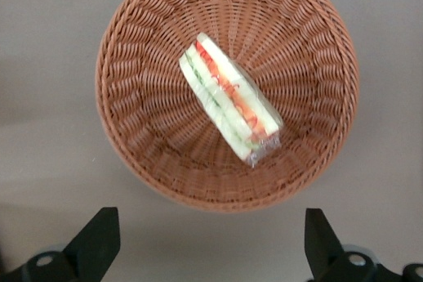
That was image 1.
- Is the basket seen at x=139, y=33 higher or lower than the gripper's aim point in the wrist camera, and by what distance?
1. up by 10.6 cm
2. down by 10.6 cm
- 1.
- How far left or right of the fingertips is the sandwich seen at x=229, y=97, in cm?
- Right by 0.5 cm
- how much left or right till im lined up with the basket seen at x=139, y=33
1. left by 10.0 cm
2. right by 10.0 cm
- 1.
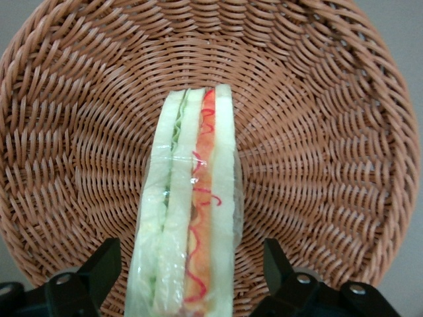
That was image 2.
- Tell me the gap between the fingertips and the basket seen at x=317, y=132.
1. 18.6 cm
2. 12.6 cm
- 2.
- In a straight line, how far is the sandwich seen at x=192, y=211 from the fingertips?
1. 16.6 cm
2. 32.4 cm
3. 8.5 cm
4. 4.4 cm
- 4.
